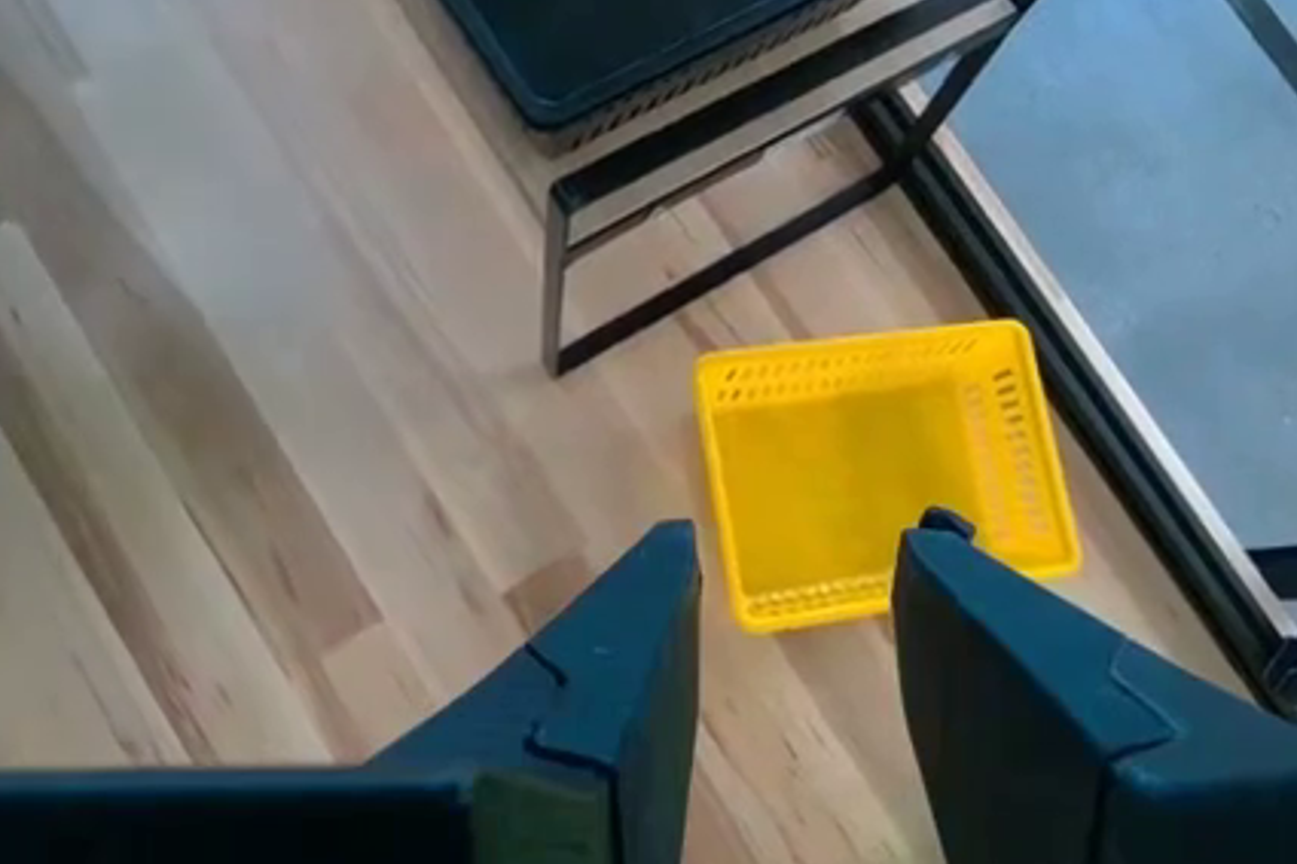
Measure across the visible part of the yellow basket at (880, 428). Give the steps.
True size ≈ 15.3 cm
Opposite edges: (712, 497), (1055, 440)
Size in the image = sqrt((1055 - 712)^2 + (497 - 440)^2) = 348 px
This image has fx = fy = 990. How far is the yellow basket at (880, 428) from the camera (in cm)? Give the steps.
Depth = focal length * true size / size in the image = 990 * 15.3 / 348 = 43.5 cm
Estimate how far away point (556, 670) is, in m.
0.069
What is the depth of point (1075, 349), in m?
0.489
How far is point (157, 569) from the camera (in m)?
0.394
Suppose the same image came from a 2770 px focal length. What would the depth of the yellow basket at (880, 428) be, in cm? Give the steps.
Depth = focal length * true size / size in the image = 2770 * 15.3 / 348 = 121.8 cm
